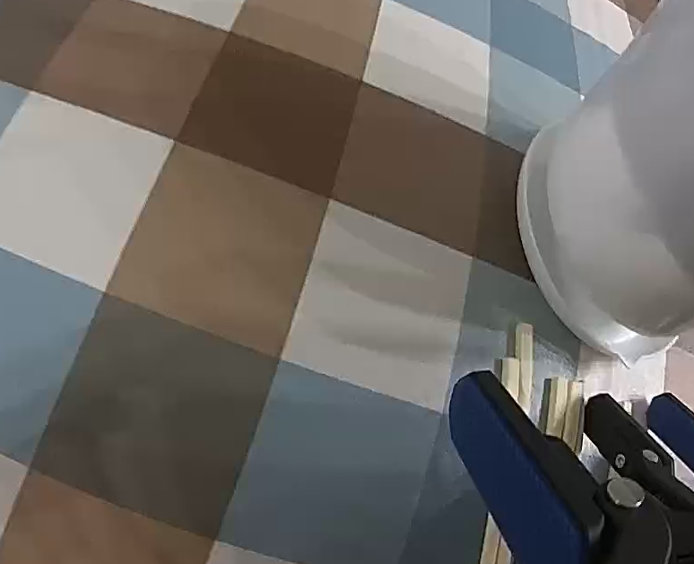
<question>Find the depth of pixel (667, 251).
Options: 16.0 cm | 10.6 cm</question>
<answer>16.0 cm</answer>
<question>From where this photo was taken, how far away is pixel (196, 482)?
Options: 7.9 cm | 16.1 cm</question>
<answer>16.1 cm</answer>
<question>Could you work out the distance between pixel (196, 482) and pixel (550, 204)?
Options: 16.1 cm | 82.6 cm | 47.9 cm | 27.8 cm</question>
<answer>16.1 cm</answer>
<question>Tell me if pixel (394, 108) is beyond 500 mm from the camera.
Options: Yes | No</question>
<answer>No</answer>
